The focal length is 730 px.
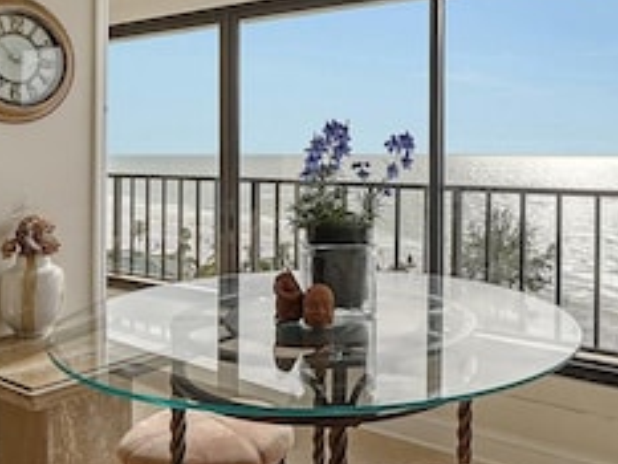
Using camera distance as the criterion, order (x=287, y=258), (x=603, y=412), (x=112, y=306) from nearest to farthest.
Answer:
1. (x=112, y=306)
2. (x=603, y=412)
3. (x=287, y=258)

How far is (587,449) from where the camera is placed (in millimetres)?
2821

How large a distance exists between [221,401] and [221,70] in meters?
2.90

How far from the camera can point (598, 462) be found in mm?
2785

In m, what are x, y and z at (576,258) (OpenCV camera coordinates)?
(1.26, 0.12, 3.34)

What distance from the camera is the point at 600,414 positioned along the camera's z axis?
2.77 metres

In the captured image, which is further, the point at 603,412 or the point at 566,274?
the point at 566,274

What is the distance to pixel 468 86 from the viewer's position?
10.5 feet

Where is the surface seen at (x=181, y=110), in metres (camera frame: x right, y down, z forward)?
(-0.76, -0.76, 4.52)

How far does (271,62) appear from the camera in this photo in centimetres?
393

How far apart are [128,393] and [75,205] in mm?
1963

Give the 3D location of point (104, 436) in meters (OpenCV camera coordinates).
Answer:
(-0.72, 0.72, 2.84)

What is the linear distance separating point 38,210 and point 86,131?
0.40m

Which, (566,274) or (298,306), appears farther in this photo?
(566,274)

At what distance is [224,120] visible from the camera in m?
4.07

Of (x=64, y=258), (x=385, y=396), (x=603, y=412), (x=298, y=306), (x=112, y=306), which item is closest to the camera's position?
(x=385, y=396)

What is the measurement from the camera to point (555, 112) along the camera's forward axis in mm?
3143

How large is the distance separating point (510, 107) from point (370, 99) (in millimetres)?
748

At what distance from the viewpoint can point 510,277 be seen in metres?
3.45

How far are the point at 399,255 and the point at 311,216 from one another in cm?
192

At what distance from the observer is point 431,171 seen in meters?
3.26

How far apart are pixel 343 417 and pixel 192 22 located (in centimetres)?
322

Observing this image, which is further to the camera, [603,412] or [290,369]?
[603,412]
